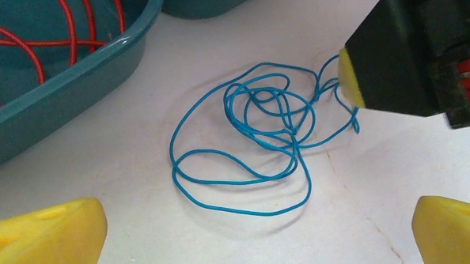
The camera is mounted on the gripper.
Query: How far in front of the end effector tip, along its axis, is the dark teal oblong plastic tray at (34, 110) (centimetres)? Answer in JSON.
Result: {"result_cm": 2.7}
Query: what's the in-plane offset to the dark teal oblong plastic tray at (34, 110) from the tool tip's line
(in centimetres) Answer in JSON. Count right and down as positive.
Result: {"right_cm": -8.0, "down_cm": -2.0}
